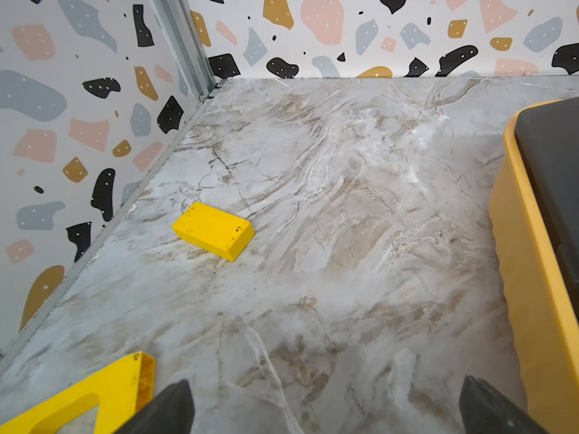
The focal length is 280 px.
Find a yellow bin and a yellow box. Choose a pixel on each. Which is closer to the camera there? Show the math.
Yellow bin: at (567, 405), depth ≈ 10.1 cm
Yellow box: at (222, 233), depth ≈ 22.0 cm
Compare the depths: 10.1 < 22.0
Closer: yellow bin
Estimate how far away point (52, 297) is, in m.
0.210
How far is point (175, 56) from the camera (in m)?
0.403
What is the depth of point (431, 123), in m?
0.311
